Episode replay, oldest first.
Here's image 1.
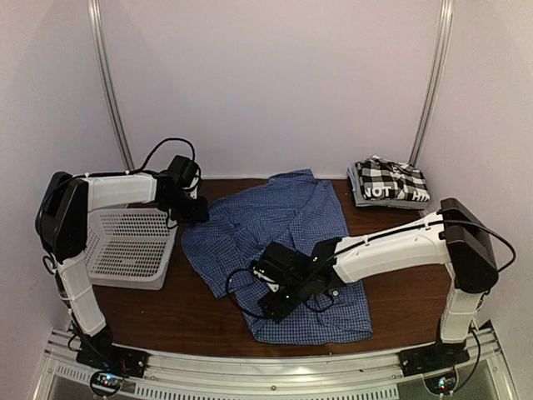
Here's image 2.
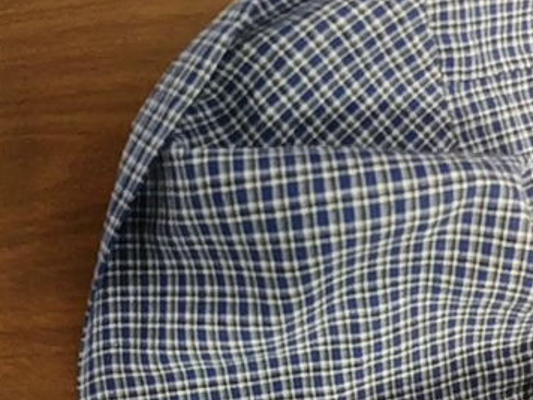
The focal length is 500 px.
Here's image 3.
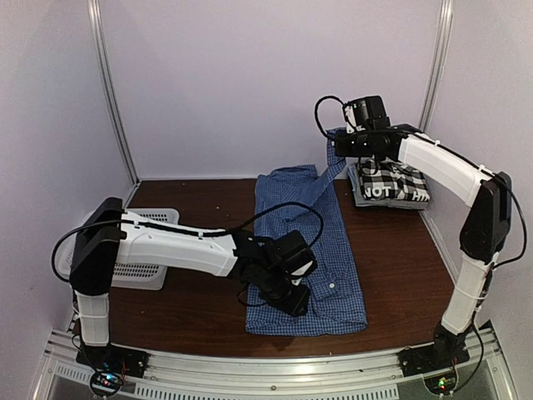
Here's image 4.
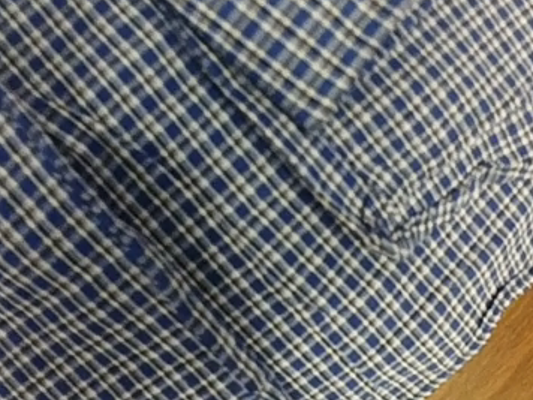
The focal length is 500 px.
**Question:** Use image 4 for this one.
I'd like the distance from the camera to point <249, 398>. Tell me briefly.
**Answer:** 13.0 centimeters from the camera.

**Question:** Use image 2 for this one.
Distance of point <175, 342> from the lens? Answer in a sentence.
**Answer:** That's 15.0 centimeters.

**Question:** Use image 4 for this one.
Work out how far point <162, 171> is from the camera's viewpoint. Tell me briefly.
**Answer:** About 12.3 centimeters from the camera.

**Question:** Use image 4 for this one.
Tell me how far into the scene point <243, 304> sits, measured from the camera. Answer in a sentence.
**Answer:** It's 13.1 centimeters away.

